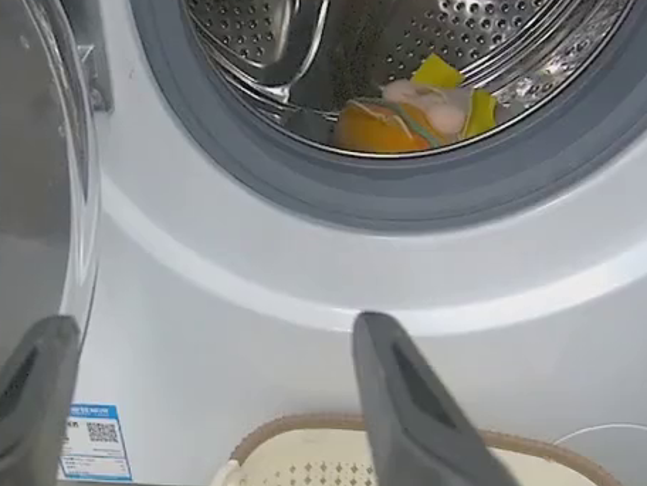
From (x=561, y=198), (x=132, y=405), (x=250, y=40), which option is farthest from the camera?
(x=250, y=40)

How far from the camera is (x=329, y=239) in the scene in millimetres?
501

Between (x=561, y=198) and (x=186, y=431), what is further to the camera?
(x=186, y=431)

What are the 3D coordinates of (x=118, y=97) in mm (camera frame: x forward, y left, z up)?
(438, 132, 94)

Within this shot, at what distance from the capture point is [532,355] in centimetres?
53.9

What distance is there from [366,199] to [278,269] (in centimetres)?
8.3

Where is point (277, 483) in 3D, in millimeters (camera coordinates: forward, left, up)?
(573, 39, -204)

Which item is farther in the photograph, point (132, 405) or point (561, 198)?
point (132, 405)

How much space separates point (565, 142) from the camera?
468mm

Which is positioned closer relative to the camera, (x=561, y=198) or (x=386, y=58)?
(x=561, y=198)

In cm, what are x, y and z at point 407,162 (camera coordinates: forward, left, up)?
(51.9, -5.9, 5.7)

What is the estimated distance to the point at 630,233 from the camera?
1.630 ft

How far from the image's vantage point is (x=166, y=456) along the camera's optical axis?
0.613 m

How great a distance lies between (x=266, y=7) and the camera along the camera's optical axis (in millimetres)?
784

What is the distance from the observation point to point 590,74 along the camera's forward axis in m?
0.479

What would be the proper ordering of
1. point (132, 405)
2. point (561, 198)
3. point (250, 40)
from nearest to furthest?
point (561, 198)
point (132, 405)
point (250, 40)

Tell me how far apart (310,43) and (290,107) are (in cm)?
7.6

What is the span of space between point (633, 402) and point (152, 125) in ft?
1.385

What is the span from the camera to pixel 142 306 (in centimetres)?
51.2

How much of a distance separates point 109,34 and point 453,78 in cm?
41.2

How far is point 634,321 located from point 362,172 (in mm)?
220

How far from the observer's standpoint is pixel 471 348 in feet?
1.752

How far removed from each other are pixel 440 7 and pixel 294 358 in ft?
1.469
